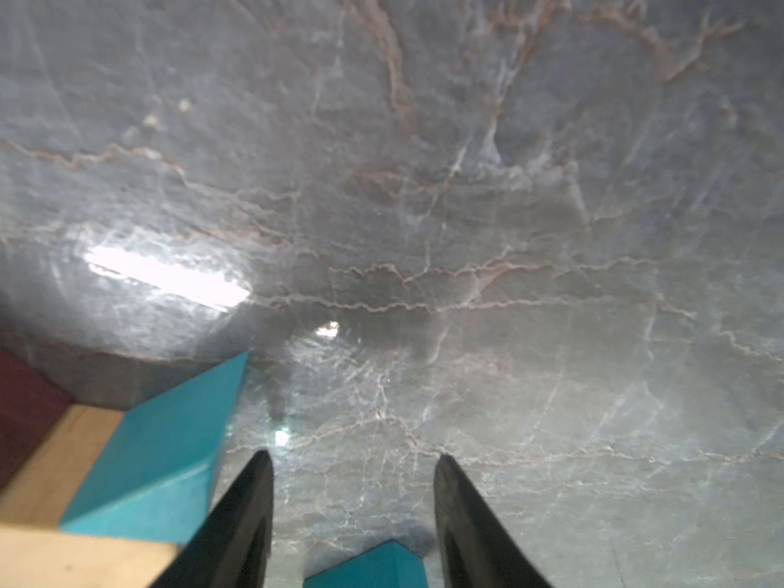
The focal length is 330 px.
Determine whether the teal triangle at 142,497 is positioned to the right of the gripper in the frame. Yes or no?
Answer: No.
